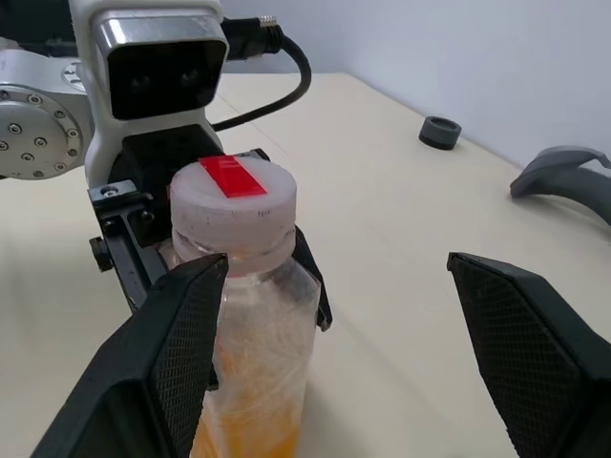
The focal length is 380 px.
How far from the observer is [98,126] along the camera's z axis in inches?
6.31

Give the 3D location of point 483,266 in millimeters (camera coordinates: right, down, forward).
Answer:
(43, 9, 87)

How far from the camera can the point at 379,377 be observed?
27.4 cm

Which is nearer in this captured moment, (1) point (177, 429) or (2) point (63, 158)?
(1) point (177, 429)

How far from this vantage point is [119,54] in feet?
0.394

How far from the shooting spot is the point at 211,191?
0.385 ft

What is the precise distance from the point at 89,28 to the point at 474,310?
14.9 cm

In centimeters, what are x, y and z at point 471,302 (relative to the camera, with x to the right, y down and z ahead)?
(4.2, 1.8, 9.2)

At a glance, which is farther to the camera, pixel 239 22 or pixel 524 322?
pixel 239 22

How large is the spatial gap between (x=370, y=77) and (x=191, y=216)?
0.879 metres

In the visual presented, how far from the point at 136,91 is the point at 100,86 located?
0.61 inches

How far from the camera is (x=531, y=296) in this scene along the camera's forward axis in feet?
0.234

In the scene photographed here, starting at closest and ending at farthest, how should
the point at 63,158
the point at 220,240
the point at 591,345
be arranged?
the point at 591,345, the point at 220,240, the point at 63,158

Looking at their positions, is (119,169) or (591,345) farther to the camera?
(119,169)

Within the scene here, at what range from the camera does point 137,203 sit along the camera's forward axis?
5.92 inches

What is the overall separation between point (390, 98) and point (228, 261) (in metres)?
0.830

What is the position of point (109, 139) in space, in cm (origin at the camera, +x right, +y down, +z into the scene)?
(-8.2, -3.9, 16.2)

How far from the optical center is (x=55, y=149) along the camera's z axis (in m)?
0.214

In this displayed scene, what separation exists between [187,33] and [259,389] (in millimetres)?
130

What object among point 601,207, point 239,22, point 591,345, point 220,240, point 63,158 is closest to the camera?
point 591,345

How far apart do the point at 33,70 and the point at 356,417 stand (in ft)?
0.924

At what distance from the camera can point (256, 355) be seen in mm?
132

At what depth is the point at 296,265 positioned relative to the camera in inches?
5.35
